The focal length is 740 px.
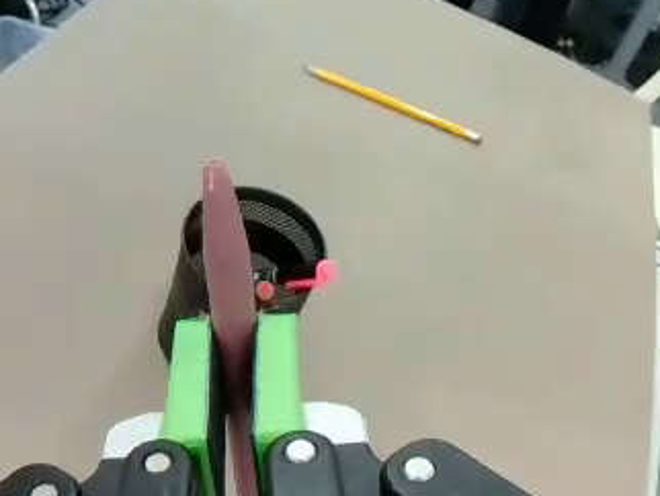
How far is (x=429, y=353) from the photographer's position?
0.524 m

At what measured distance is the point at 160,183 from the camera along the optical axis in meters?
0.551

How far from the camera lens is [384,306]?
0.540 metres

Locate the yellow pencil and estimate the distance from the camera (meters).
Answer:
(396, 103), 0.696 meters

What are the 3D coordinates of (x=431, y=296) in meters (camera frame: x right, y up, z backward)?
(0.077, -0.037, -0.560)

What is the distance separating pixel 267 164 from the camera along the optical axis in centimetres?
59.8

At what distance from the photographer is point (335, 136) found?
64.5cm

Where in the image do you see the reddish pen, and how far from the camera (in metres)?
(222,275), 0.139 metres

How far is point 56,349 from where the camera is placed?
438 millimetres

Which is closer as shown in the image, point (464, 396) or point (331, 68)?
point (464, 396)

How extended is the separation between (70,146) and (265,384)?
1.542 ft

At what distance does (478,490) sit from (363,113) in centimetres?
59.5

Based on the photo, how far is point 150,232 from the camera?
51.9 cm

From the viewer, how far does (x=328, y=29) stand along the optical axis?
0.751 m

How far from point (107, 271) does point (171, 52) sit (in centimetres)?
25.9

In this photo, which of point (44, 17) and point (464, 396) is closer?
point (464, 396)

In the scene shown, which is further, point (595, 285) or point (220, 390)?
point (595, 285)

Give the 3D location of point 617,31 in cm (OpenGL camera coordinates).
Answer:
(109.3, 77.2, -255.5)

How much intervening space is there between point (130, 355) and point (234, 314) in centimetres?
33.4

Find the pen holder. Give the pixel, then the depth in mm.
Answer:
(271, 244), 449 mm
